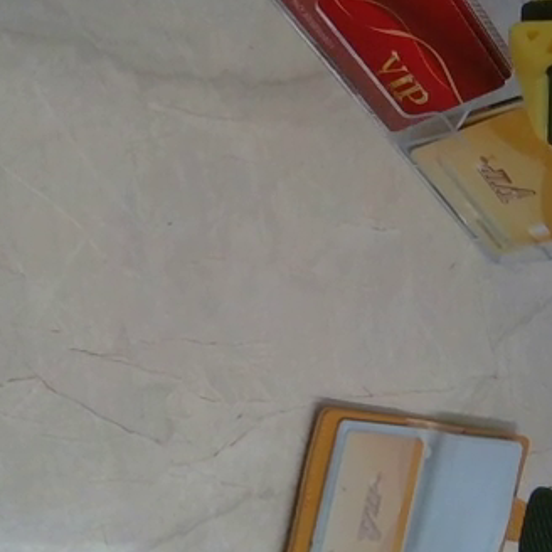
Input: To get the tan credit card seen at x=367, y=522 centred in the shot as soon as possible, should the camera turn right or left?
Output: right
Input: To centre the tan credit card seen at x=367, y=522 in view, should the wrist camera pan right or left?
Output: right
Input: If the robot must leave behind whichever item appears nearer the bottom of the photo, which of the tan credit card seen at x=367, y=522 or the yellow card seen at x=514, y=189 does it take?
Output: the yellow card
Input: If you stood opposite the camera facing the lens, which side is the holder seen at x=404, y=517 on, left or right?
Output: left
